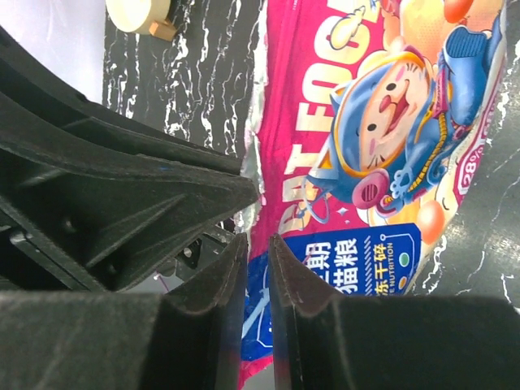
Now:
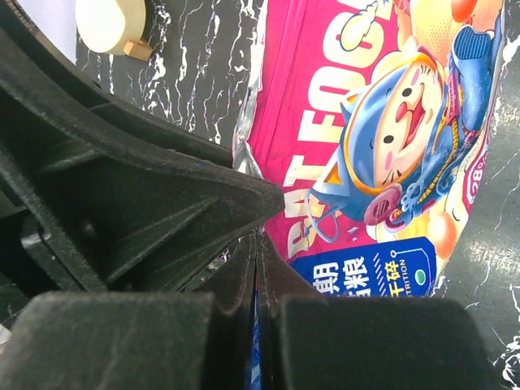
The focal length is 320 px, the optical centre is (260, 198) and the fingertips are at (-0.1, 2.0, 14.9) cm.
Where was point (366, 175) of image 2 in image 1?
[352, 160]
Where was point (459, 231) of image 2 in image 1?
[447, 219]
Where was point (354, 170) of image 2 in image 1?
[343, 155]
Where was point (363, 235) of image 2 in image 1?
[355, 218]
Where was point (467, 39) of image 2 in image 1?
[461, 38]
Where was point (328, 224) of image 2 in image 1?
[320, 206]
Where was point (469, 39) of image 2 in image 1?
[462, 38]
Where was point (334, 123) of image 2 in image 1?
[325, 114]
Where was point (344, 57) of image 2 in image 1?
[333, 55]
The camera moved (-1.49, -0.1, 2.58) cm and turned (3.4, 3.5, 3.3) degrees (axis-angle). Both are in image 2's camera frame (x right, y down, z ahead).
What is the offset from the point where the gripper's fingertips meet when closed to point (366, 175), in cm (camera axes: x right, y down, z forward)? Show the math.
Match in image 1: (352, 160)
Lens distortion: small
Without the rotation = (352, 160) rotated by (-3.4, -3.5, -3.3) degrees = (329, 175)
Parallax in x = 329 − 366 = -37 px
Pixels from centre = 329 − 260 = 69 px
Depth = (focal length × move right − pixels from centre × move ahead) ÷ parallax = (320 × (-1.49) − 69 × 2.58) ÷ (-37) = (-476.8 − 178.02) ÷ (-37) = -654.82 ÷ (-37) = 17.7 cm
Right of the camera = (x − centre x) × depth ÷ focal length = (366 − 260) × 17.7 ÷ 320 = 5.9 cm
Down from the camera = (y − centre y) × depth ÷ focal length = (175 − 198) × 17.7 ÷ 320 = -1.3 cm
Offset = (right, down, depth) − fingertips = (5.9, -1.3, 17.7) − (-0.1, 2.0, 14.9) = (6.0, -3.3, 2.8) cm
Between the fingers? no
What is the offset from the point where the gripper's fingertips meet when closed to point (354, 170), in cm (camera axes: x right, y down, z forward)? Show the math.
Match in image 1: (343, 155)
Lens distortion: small
Without the rotation = (343, 155) rotated by (-3.4, -3.5, -3.3) degrees = (320, 171)
Parallax in x = 320 − 354 = -34 px
Pixels from centre = 320 − 260 = 60 px
Depth = (focal length × move right − pixels from centre × move ahead) ÷ parallax = (320 × (-1.49) − 60 × 2.58) ÷ (-34) = (-476.8 − 154.8) ÷ (-34) = -631.6 ÷ (-34) = 18.6 cm
Right of the camera = (x − centre x) × depth ÷ focal length = (354 − 260) × 18.6 ÷ 320 = 5.5 cm
Down from the camera = (y − centre y) × depth ÷ focal length = (170 − 198) × 18.6 ÷ 320 = -1.6 cm
Offset = (right, down, depth) − fingertips = (5.5, -1.6, 18.6) − (-0.1, 2.0, 14.9) = (5.6, -3.6, 3.7) cm
Between the fingers? no
